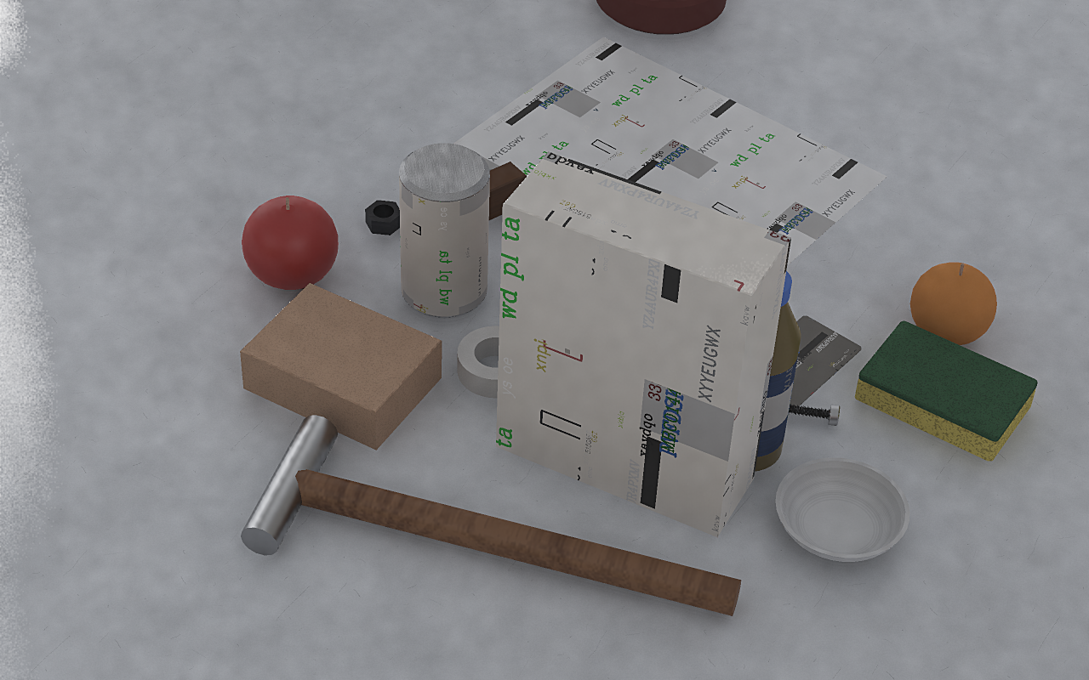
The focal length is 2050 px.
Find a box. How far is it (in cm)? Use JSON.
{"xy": [635, 339], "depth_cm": 131.9}
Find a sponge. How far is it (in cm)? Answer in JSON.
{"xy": [946, 390], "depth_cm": 147.5}
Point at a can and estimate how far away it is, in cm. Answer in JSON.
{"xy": [444, 229], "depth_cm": 148.6}
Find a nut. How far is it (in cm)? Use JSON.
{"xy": [383, 217], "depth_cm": 163.4}
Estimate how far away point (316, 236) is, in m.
1.529
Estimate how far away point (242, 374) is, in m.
1.478
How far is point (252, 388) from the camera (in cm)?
148.3
